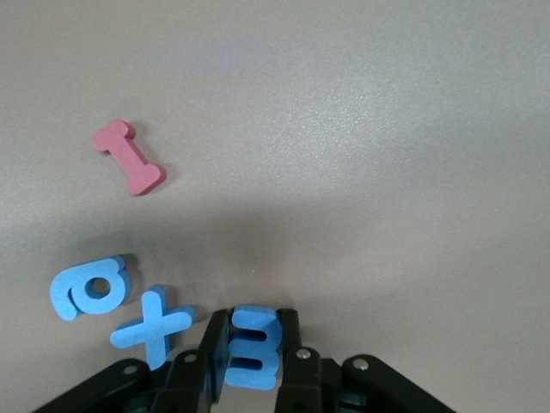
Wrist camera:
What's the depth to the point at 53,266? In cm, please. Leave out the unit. 15.4
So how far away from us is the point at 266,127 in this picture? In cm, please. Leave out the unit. 15.2
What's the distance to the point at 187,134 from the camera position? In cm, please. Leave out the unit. 15.1
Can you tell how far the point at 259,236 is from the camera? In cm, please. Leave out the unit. 15.5
